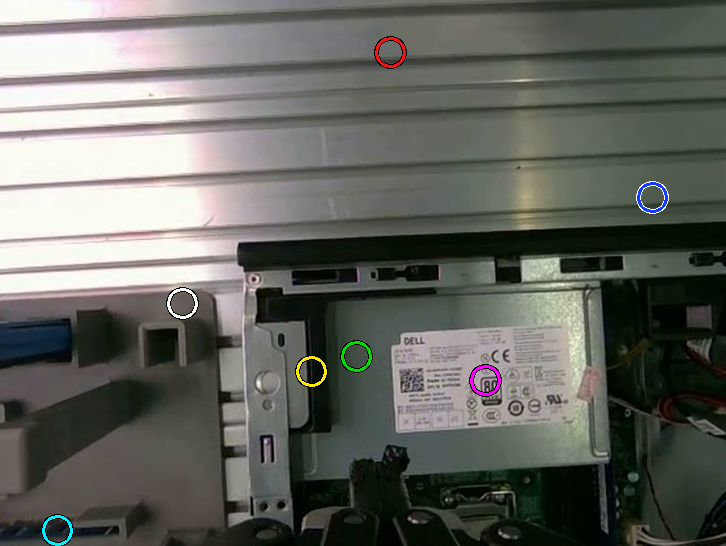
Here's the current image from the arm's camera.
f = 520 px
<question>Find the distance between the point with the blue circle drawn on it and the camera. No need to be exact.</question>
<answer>0.39 meters</answer>
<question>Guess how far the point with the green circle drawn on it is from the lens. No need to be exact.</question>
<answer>0.22 meters</answer>
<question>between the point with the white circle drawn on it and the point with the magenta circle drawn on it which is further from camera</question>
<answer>the point with the white circle drawn on it</answer>
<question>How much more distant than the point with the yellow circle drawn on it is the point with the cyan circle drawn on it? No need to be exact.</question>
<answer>0.13 meters</answer>
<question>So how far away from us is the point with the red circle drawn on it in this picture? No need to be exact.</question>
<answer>0.39 meters</answer>
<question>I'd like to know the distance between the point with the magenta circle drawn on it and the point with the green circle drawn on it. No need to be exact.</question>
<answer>0.06 meters</answer>
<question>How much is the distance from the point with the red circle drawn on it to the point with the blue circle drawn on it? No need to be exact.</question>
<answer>0.22 meters</answer>
